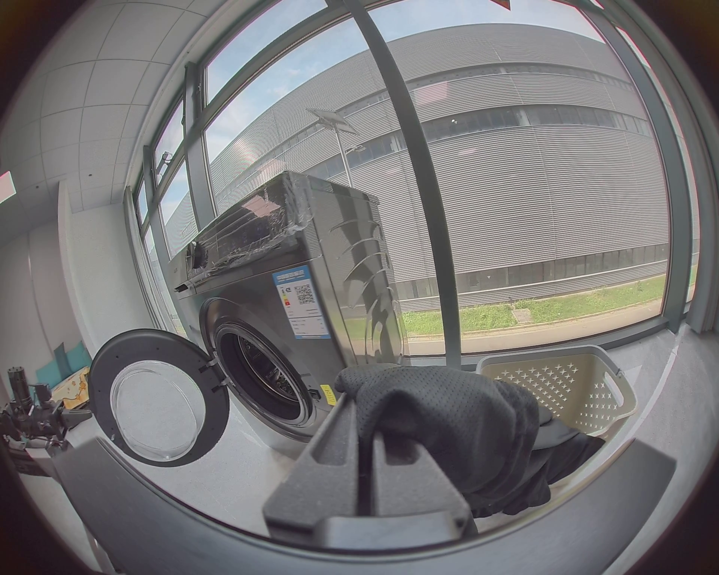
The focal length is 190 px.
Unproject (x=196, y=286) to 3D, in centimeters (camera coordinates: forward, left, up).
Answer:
(38.0, 39.4, 0.1)

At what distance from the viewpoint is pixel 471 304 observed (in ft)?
2.551

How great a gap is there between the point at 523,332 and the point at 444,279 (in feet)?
1.642

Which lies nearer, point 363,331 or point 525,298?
point 363,331

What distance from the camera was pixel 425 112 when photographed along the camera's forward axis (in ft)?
1.903

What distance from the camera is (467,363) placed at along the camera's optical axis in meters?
0.809

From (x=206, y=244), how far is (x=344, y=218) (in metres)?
0.272

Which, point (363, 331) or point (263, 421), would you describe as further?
point (263, 421)

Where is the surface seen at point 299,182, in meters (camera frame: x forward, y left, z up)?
(0.229, 0.080, 0.137)

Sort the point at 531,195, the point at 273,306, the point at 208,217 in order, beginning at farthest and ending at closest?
the point at 208,217
the point at 531,195
the point at 273,306

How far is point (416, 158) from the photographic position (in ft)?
1.849

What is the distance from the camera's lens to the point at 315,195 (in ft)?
0.848

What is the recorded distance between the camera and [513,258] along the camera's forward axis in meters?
0.651

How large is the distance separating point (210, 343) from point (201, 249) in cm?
31.9

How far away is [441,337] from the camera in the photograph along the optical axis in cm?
83.0

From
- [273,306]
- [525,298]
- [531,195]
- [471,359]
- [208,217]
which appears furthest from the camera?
[208,217]

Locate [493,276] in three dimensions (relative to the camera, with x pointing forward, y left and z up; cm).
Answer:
(70.8, -54.9, 4.7)

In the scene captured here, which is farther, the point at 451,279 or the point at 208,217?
the point at 208,217

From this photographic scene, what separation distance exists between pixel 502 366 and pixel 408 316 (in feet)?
1.524

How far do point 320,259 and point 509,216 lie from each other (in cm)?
75.2

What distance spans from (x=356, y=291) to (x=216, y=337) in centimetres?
41.0

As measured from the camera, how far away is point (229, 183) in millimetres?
1096

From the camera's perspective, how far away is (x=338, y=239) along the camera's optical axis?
304 mm
